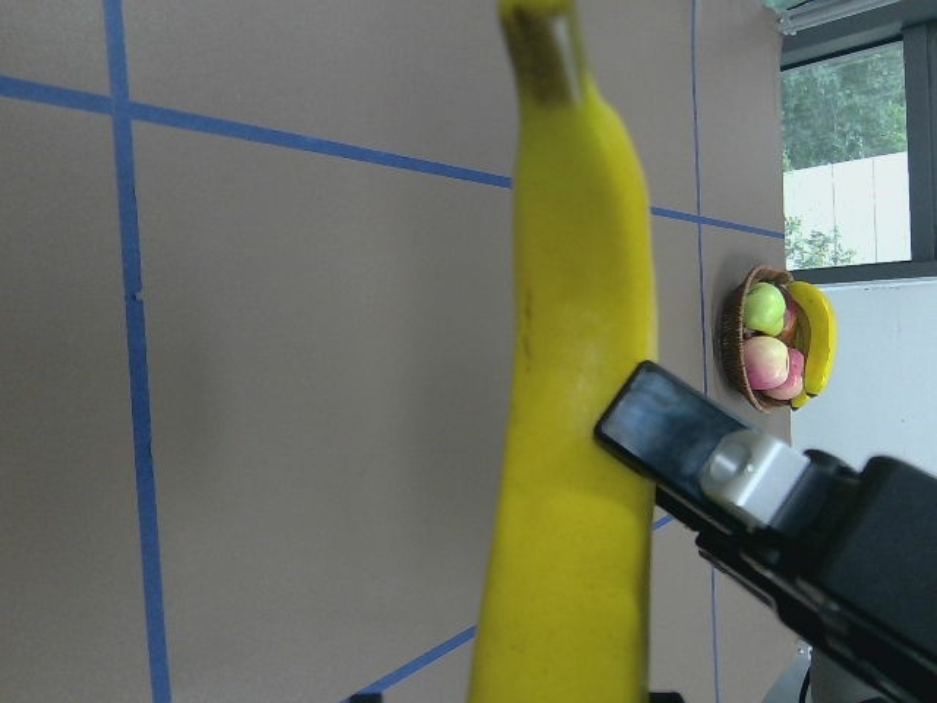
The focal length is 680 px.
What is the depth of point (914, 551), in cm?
12.3
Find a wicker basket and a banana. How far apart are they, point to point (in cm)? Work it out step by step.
Wicker basket: pixel (734, 330), depth: about 100.3 cm
Banana: pixel (814, 315), depth: about 107.8 cm
Offset across the image: about 16.0 cm
Depth offset = 107.8 - 100.3 = 7.5 cm
Distance = sqrt(offset across the image^2 + depth offset^2) = sqrt(16.0^2 + 7.5^2) = 17.7 cm
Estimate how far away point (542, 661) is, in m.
0.154
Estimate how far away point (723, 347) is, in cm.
101.8
